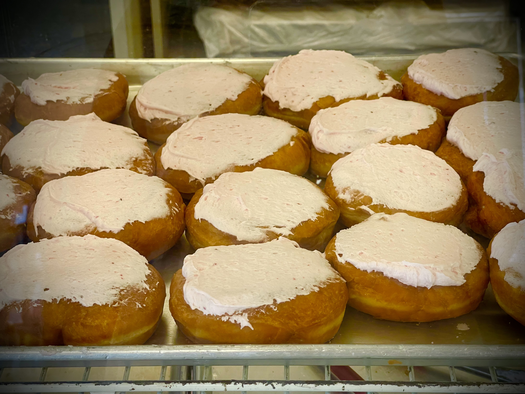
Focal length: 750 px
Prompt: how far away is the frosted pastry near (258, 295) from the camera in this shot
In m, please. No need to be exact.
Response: 0.41 metres

